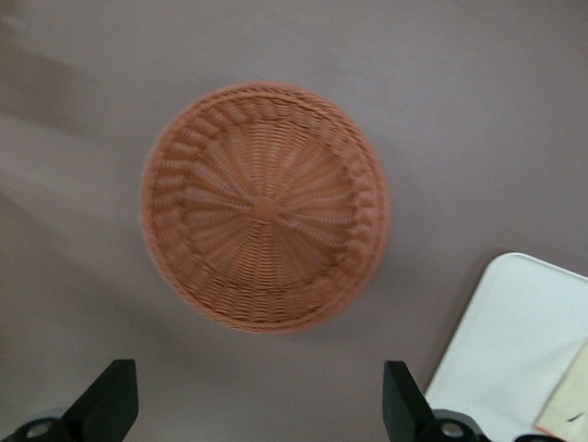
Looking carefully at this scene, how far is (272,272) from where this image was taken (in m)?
0.542

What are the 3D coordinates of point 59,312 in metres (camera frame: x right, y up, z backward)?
(-0.341, -0.132, -0.605)

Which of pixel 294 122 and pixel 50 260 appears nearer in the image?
pixel 294 122

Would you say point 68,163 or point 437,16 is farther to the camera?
point 68,163

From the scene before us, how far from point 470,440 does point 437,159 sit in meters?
0.449

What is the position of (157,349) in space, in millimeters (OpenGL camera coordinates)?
(-194, -183, -595)

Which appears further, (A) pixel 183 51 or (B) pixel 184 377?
(B) pixel 184 377

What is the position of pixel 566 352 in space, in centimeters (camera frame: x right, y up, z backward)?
(34.3, -16.5, -52.2)

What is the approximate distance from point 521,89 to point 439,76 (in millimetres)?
94

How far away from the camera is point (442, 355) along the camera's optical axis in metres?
0.545

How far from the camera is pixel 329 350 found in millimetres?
563

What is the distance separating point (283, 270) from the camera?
0.540 m

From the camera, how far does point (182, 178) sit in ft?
1.742

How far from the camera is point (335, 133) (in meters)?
0.477

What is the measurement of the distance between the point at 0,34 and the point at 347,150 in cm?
47.6

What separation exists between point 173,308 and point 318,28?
16.12 inches

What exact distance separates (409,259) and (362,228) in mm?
83

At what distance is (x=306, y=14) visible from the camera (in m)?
0.501

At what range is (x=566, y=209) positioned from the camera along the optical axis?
1.636 ft

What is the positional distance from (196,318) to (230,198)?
0.586ft

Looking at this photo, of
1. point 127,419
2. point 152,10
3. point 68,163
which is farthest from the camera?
point 68,163

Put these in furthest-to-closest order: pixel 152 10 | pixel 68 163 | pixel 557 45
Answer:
pixel 68 163 → pixel 152 10 → pixel 557 45

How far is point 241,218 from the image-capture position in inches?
21.13
